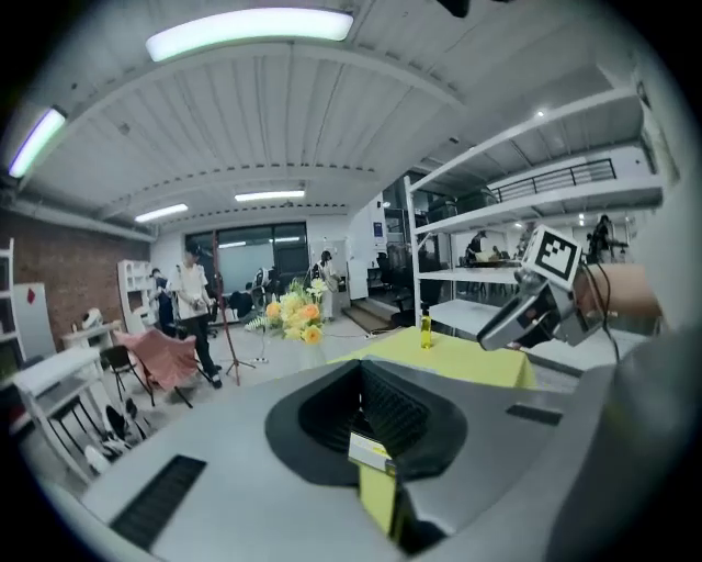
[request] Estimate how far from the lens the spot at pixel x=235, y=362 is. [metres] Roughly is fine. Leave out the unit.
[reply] 1.57
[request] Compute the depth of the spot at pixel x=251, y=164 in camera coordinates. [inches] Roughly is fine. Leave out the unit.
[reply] 79
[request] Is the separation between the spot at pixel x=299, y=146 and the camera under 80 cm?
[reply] no
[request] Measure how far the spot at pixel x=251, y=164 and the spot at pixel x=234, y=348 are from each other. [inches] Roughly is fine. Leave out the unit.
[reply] 119
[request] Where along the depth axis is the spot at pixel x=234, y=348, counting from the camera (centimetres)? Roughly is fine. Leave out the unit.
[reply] 234
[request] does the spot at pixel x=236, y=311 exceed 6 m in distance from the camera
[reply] no
